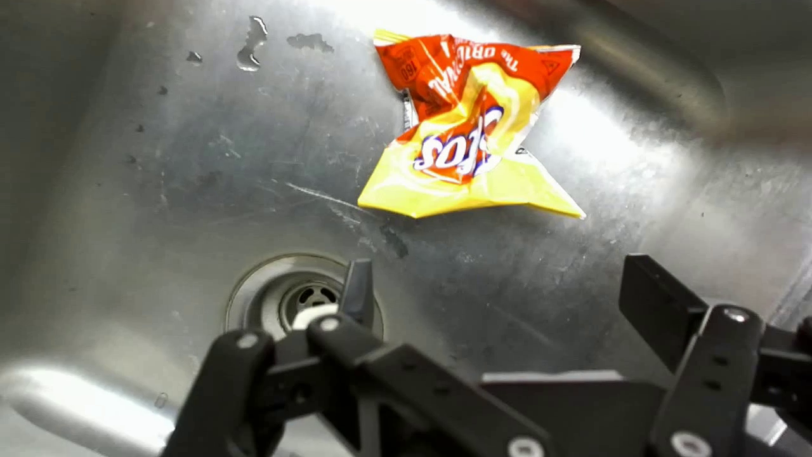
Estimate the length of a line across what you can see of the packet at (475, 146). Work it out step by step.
Actual size ≈ 8.9 cm
Edges: (470, 208), (484, 43)
Size in pixels = √((484 - 470)² + (208 - 43)²) = 166 px
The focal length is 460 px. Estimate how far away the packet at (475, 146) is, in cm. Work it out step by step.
Distance from the camera = focal length × actual size / size in pixels = 460 × 8.9 / 166 = 24.7 cm
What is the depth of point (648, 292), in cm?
14.2
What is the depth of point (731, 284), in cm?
23.5
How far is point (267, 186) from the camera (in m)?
0.313
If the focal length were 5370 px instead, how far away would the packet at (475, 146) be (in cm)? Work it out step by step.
Distance from the camera = focal length × actual size / size in pixels = 5370 × 8.9 / 166 = 287.9 cm
